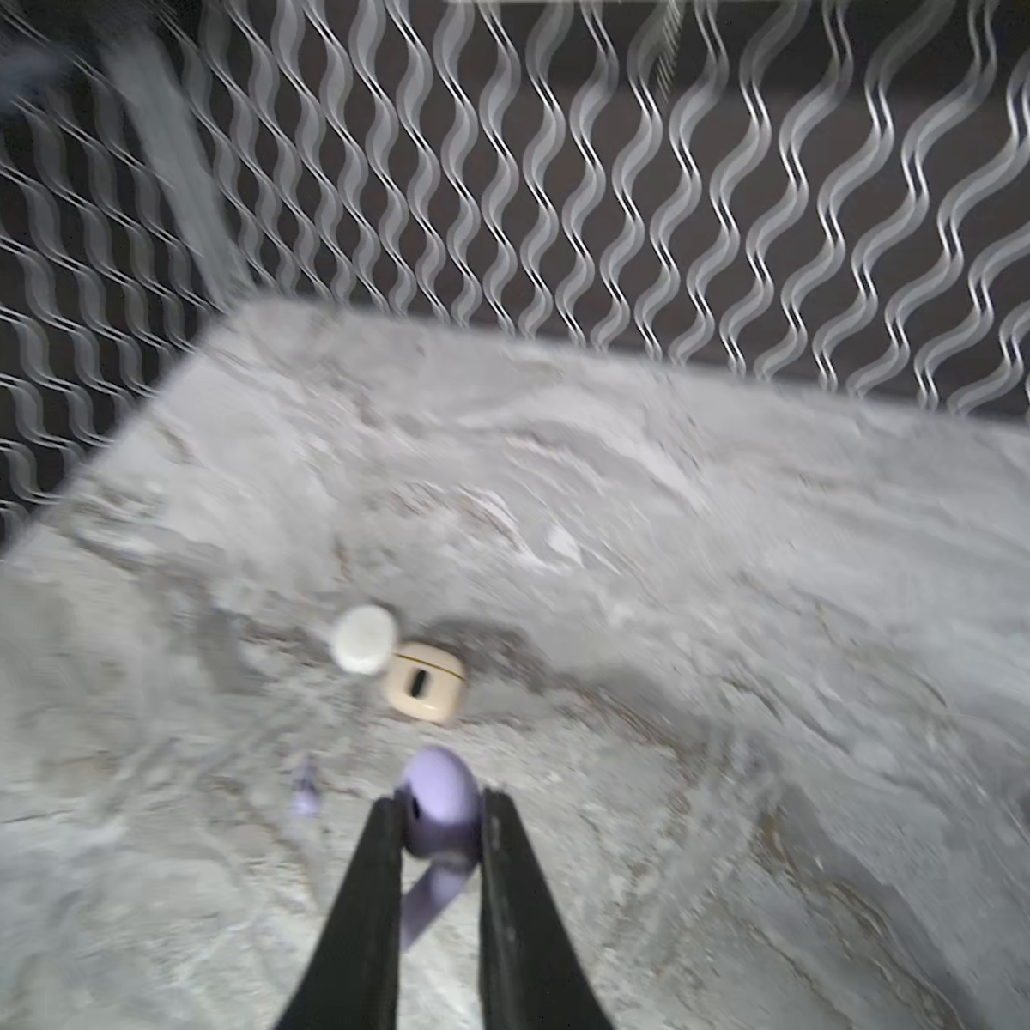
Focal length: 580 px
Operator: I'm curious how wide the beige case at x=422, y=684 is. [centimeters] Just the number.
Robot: 5.4
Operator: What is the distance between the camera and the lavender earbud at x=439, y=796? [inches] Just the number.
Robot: 3.6
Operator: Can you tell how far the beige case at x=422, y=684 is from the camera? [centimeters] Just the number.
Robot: 38.8
